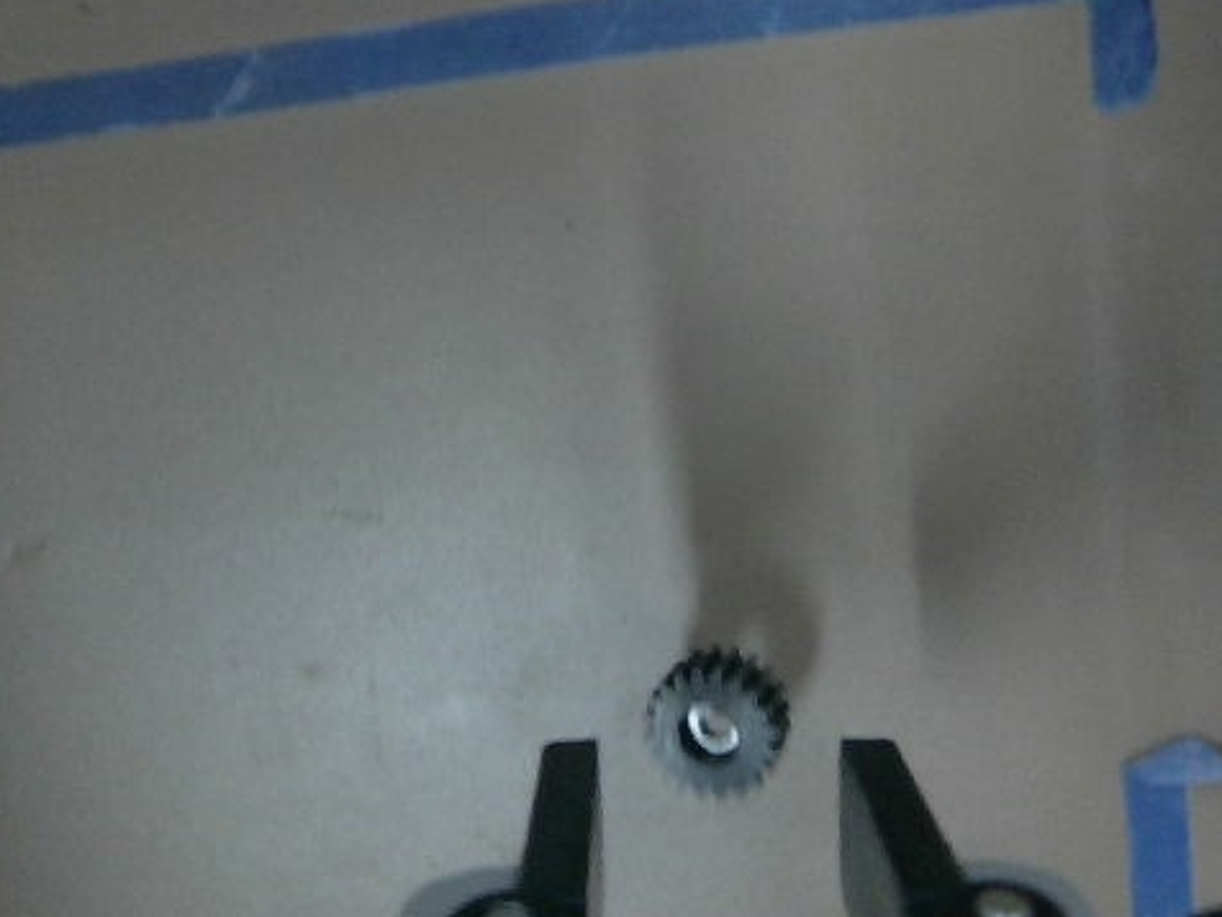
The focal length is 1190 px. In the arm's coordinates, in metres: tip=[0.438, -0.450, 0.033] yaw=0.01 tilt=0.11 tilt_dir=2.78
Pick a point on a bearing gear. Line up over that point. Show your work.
Bearing gear: at (720, 723)
Spot straight below the gripper: (725, 722)
Gap right in the image ≈ -0.001 m
Gap up in the image ≈ 0.000 m
Image right, in the arm's axes = (cos(yaw), sin(yaw)) = (cos(0.01), sin(0.01)) = (1.000, 0.010)
Image up, in the arm's axes = (-sin(yaw), cos(yaw)) = (-0.010, 1.000)
Move = gap right · image right + gap up · image up = -0.001 · (1.000, 0.010) + 0.000 · (-0.010, 1.000) = (-0.001, 0.000) m
New position = tip + move = (0.438, -0.450) + (-0.001, 0.000) = (0.437, -0.450) m
Distance to move = √((-0.001)² + 0.000²) = 0.001 m
Already lined up (within 0.02 m)? 0.001 < 0.02, so yes
